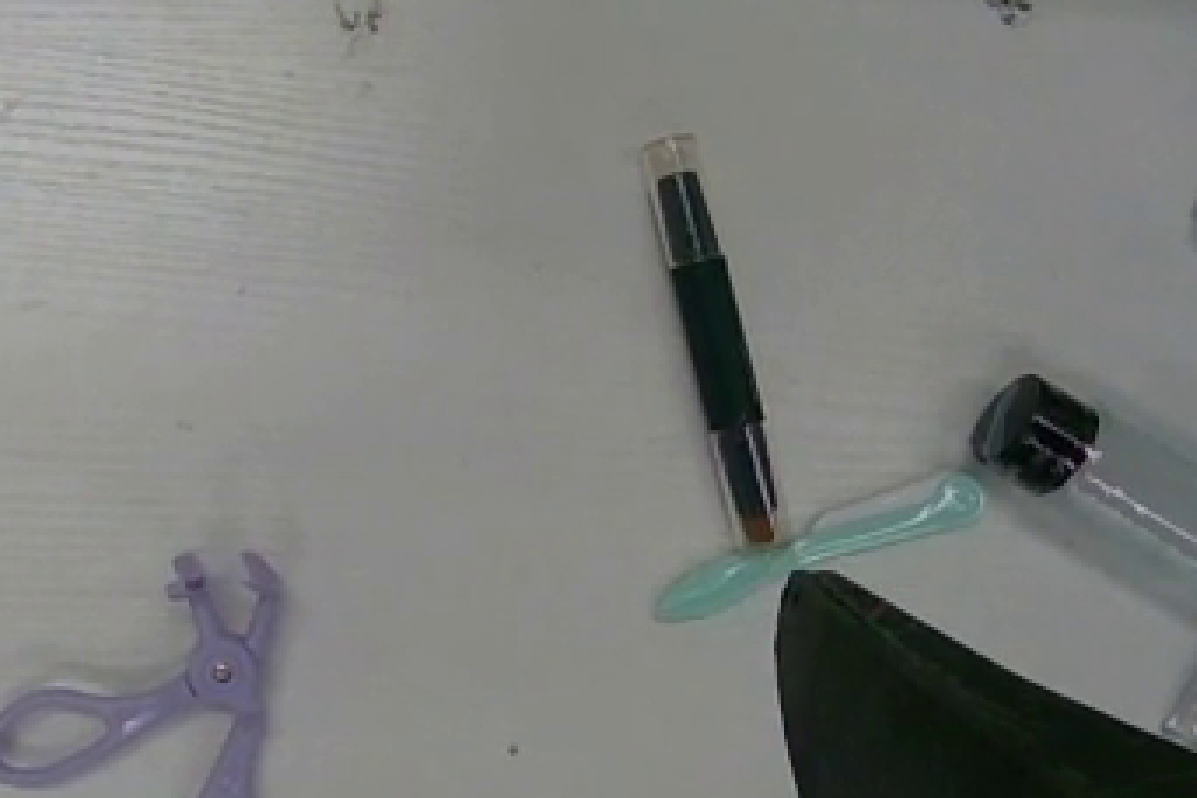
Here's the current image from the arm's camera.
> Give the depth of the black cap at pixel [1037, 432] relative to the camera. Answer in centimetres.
38.0 cm
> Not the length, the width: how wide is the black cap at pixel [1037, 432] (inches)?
1.2 in
